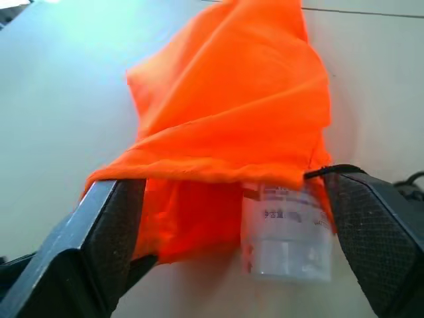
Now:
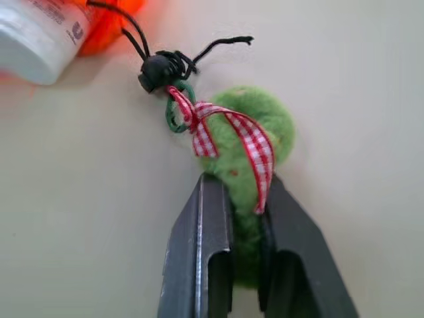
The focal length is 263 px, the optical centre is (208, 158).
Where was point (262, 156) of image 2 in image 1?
out of view
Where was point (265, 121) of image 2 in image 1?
out of view
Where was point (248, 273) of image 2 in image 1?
on the gripper
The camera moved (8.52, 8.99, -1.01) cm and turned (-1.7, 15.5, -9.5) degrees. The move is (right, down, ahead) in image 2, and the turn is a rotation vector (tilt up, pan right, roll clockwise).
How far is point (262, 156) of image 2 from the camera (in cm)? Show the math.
Match in image 1: out of view, so can't triangulate
Estimated depth ~ 7.8 cm
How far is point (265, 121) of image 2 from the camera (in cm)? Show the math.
Match in image 1: out of view, so can't triangulate
Estimated depth ~ 9.1 cm
